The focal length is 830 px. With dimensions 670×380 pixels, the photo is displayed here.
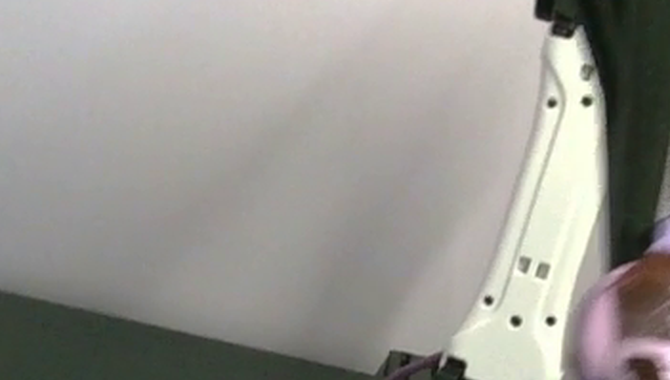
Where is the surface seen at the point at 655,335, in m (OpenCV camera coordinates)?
(0.031, 0.014, 0.077)

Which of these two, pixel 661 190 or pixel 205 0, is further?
pixel 205 0

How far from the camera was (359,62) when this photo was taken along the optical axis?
28.80 inches

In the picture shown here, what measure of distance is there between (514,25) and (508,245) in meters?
0.337

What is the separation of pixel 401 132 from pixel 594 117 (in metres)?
0.335

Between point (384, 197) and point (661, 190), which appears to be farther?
point (384, 197)

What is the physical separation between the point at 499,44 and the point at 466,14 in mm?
38

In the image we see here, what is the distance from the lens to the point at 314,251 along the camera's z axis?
30.59 inches

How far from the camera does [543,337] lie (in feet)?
1.362

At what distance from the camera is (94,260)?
800 millimetres

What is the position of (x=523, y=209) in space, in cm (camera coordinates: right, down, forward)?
(9.9, 1.0, 42.4)

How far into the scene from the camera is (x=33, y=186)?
0.790 metres

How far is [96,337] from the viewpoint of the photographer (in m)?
0.718

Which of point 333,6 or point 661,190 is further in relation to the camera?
point 333,6

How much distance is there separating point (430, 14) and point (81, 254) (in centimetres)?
38.7

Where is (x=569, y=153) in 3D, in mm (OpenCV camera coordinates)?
(121, -19, 417)

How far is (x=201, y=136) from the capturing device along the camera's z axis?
2.499 ft

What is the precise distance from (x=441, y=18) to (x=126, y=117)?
28.8cm

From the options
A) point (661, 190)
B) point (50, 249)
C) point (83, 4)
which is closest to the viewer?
point (661, 190)

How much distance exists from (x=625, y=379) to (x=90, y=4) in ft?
2.387

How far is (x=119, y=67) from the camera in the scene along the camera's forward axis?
755 mm

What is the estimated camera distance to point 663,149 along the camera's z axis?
9.0 cm

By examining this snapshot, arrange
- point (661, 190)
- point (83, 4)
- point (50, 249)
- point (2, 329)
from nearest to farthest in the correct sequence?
point (661, 190) → point (2, 329) → point (83, 4) → point (50, 249)
